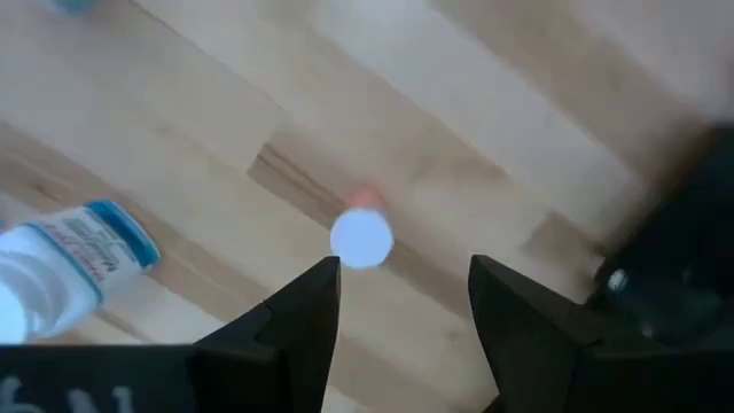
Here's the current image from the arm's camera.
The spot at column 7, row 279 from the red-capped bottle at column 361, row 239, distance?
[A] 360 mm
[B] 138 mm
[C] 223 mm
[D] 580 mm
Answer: [B] 138 mm
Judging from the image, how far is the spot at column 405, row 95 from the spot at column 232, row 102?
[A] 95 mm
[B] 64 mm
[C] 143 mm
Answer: [A] 95 mm
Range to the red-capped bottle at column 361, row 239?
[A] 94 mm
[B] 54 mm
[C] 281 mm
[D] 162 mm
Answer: [D] 162 mm
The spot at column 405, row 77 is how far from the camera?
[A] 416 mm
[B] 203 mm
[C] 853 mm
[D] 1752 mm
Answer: [B] 203 mm
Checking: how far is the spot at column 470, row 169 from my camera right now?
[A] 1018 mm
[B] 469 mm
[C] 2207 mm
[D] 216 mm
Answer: [D] 216 mm
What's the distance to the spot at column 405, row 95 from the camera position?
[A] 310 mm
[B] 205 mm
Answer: [B] 205 mm
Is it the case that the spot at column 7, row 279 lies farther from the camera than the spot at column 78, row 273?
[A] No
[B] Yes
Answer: [A] No
